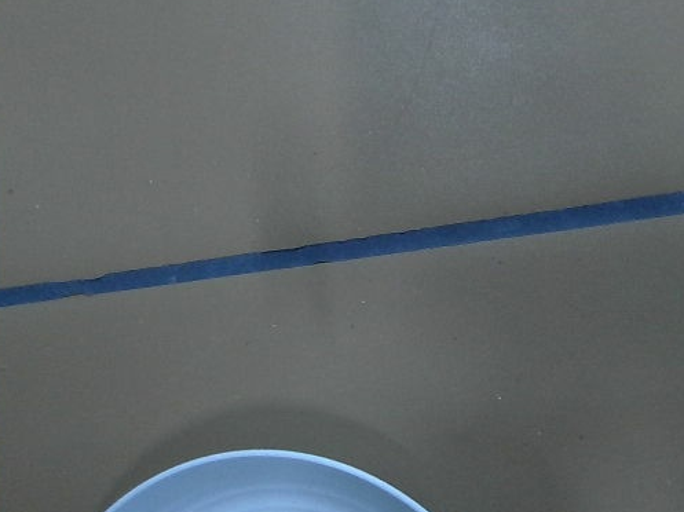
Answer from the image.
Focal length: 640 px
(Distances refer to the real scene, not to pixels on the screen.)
Measured point to point, the spot at pixel 154,269 and the spot at pixel 683,508 are 27.3 centimeters apart.
The spot at pixel 361,435 is at a depth of 30.4 centimeters.
In the real scene, the spot at pixel 212,238 and the spot at pixel 574,414 are separated by 19.4 centimeters, point to point.
The depth of the spot at pixel 154,269 is 33.6 centimeters.
The spot at pixel 362,416 is at a depth of 30.4 centimeters.
Measured from the camera, the spot at pixel 456,145 is 30.4 centimeters away.
Along the camera's viewing axis, the spot at pixel 212,238 is 33.0 centimeters out.
